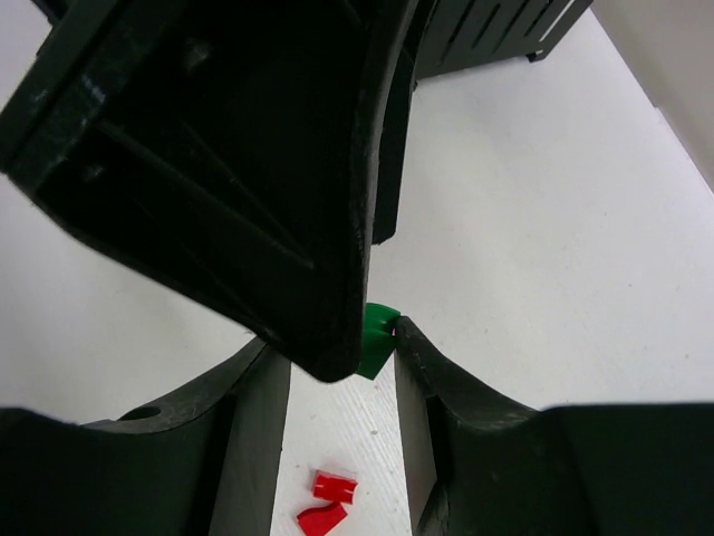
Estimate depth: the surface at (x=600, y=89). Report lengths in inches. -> Roughly 19.5in
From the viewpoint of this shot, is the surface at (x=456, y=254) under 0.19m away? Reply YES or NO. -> NO
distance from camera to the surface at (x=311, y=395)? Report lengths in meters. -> Roughly 0.344m
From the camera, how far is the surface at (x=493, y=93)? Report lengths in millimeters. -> Roughly 460mm
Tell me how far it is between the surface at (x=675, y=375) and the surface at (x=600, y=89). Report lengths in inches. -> Roughly 12.4in
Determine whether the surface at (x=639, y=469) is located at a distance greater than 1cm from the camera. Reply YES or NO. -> YES
